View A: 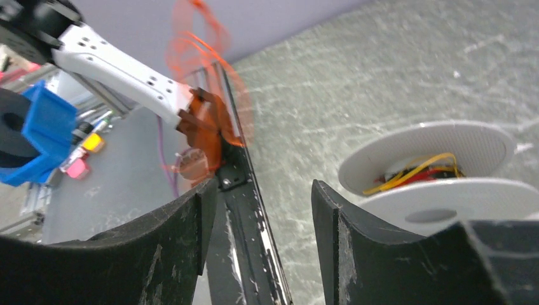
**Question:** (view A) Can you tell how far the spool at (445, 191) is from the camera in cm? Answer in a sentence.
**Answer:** Measured from the camera, the spool at (445, 191) is 25.3 cm away.

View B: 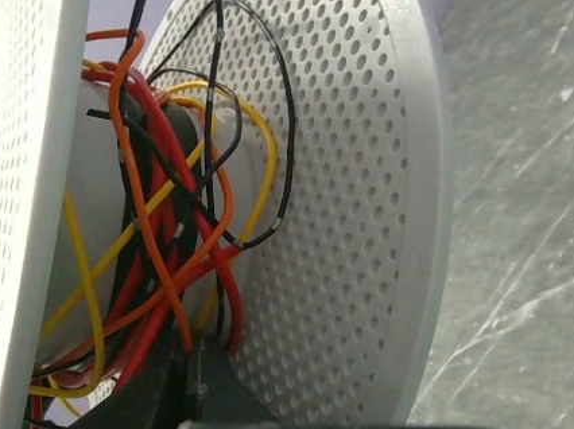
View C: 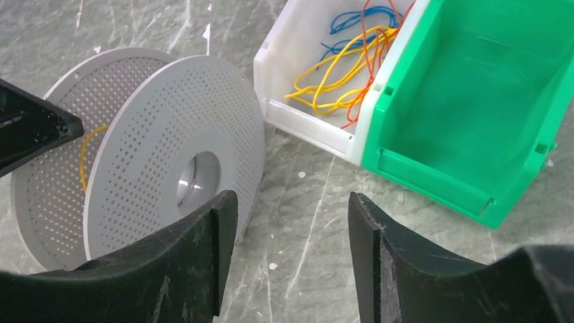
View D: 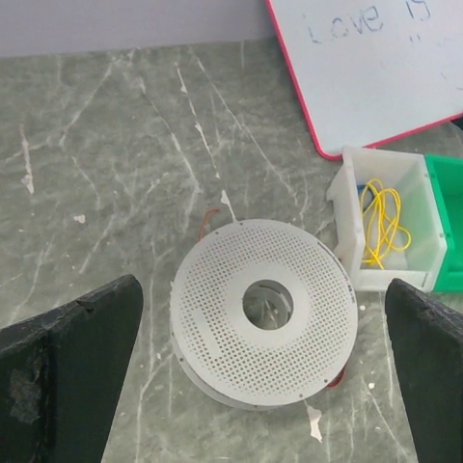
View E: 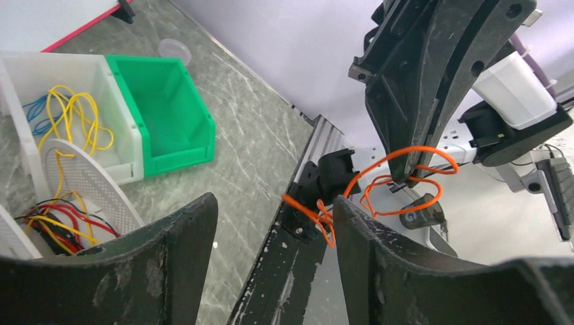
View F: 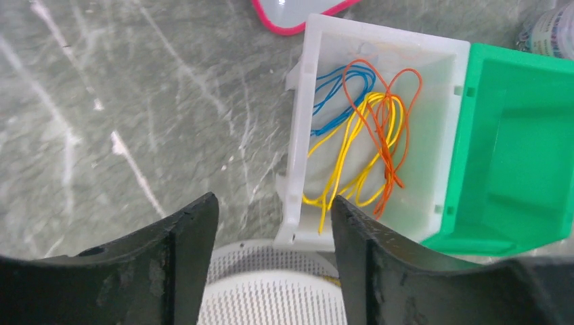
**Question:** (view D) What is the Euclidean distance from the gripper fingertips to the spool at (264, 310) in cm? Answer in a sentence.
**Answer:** The gap from the gripper tips to the spool at (264, 310) is around 36.0 cm.

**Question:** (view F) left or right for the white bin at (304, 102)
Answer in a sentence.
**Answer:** To center on the white bin at (304, 102), the arm must translate right.

